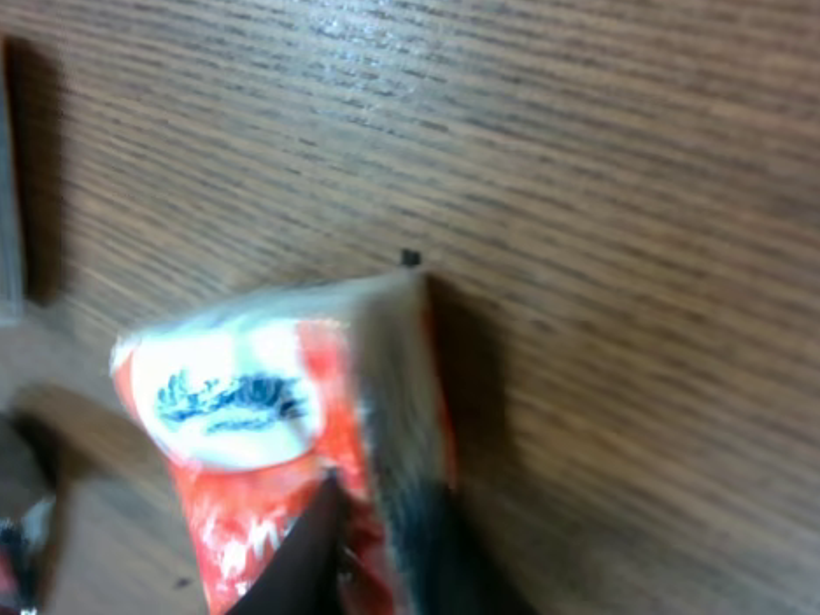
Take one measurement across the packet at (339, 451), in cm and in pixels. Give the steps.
True size ≈ 4.8 cm
Opposite edges: (173, 479), (448, 434)
Size in the image = √((448 - 173)² + (479 - 434)²) = 279 px
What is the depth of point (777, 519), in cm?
7.9
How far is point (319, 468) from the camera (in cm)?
8.5
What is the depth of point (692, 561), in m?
0.087
